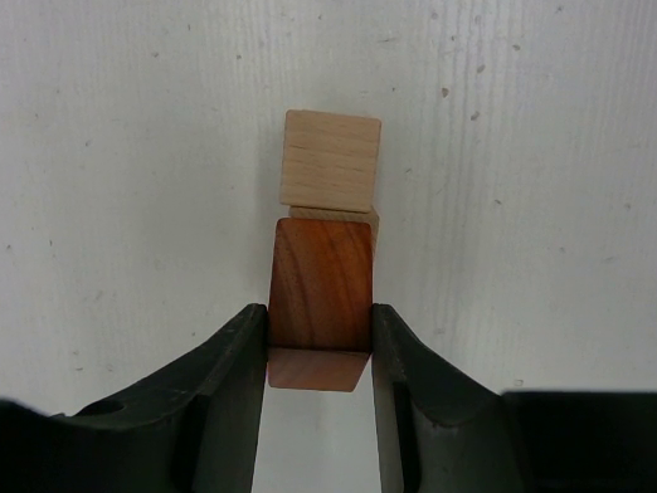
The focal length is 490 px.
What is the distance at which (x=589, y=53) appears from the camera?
0.641 feet

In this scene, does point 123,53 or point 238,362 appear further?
point 123,53

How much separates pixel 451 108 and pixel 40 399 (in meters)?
0.223

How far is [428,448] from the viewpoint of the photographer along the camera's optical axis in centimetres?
6.3

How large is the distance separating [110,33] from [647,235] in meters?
0.240

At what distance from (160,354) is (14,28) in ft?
0.464

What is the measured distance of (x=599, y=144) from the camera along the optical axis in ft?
0.668

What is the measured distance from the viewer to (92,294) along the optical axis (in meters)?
0.214

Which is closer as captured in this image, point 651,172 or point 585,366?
point 651,172

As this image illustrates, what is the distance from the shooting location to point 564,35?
0.635ft

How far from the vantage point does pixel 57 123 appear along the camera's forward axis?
7.77 inches

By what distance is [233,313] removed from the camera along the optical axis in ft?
0.712

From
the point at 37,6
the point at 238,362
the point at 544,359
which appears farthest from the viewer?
the point at 544,359

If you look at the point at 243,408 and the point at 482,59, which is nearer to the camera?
the point at 243,408

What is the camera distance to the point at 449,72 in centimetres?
19.6

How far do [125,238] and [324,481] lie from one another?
0.487 ft

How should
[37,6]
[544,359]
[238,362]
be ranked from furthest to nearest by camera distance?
1. [544,359]
2. [37,6]
3. [238,362]

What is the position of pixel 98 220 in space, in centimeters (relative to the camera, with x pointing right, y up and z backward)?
(-9.6, 1.1, -20.6)

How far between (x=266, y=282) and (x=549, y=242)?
4.95 inches

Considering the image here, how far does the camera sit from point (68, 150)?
20.0cm

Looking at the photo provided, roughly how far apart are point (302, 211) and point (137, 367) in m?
0.117

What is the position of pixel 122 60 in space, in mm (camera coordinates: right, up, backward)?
(-80, 72, -193)

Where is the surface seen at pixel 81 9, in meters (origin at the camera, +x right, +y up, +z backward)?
(-0.093, 0.089, -0.188)
